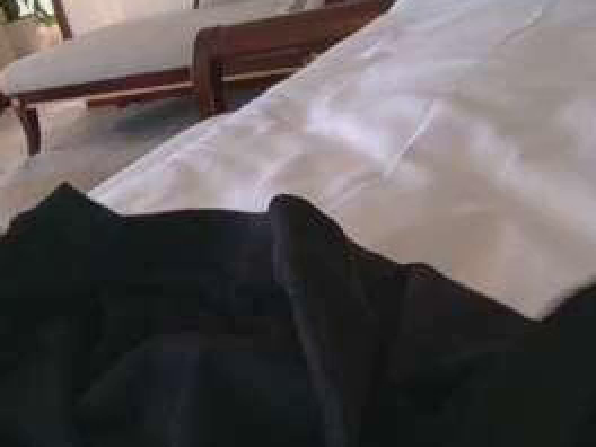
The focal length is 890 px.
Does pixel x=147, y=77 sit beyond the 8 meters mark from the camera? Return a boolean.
False

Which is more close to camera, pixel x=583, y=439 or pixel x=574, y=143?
Out of pixel x=583, y=439 and pixel x=574, y=143, closest to the camera is pixel x=583, y=439.

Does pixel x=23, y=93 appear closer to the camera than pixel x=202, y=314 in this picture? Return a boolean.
False

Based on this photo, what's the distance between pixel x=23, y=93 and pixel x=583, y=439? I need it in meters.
Straight-line distance, pixel x=23, y=93 to pixel x=583, y=439: 3.722 meters.

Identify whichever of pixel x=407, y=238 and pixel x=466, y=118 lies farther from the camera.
Given pixel x=407, y=238 and pixel x=466, y=118, the farther one from the lens is pixel x=466, y=118.

